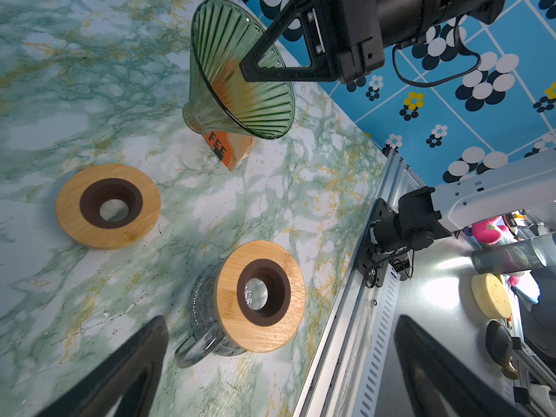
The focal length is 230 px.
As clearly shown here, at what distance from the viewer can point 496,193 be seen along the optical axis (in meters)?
0.335

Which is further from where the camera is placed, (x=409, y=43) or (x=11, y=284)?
(x=11, y=284)

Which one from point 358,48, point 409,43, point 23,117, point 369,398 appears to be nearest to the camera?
point 358,48

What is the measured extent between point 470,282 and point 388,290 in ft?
1.083

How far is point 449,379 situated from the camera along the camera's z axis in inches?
2.74

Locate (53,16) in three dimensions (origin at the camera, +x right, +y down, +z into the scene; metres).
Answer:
(-0.342, -0.271, 0.339)

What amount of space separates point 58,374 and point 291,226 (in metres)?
0.323

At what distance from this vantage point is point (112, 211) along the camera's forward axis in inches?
11.64

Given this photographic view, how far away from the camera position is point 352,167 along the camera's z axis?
0.572 metres

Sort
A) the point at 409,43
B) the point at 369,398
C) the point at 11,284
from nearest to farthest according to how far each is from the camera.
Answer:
the point at 409,43 → the point at 11,284 → the point at 369,398

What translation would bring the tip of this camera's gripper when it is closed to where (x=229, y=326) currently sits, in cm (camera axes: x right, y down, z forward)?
(-4.3, 5.3, 11.8)

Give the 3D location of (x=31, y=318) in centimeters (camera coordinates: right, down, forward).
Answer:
(-23.8, 9.9, 23.5)

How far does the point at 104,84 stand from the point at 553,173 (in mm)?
632

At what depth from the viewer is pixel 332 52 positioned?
0.164m

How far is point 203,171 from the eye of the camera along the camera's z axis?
14.75 inches

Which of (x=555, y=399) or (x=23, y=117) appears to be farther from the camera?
(x=555, y=399)

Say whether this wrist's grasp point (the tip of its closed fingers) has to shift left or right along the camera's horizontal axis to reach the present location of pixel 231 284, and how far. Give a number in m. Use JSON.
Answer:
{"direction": "left", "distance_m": 0.044}

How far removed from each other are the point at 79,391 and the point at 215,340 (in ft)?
0.590

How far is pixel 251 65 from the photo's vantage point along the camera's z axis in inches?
7.50

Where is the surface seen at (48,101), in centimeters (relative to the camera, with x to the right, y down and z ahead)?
(-30.1, -13.1, 30.0)

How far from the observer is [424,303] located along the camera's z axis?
515 mm

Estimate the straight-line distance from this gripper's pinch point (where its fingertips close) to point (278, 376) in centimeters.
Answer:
28.2

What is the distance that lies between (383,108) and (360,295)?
481 millimetres

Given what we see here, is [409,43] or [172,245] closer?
[409,43]

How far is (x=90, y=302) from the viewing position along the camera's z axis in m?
0.259

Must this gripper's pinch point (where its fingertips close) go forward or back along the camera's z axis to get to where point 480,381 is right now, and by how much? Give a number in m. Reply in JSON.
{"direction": "back", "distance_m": 0.030}

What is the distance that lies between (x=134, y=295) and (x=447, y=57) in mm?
729
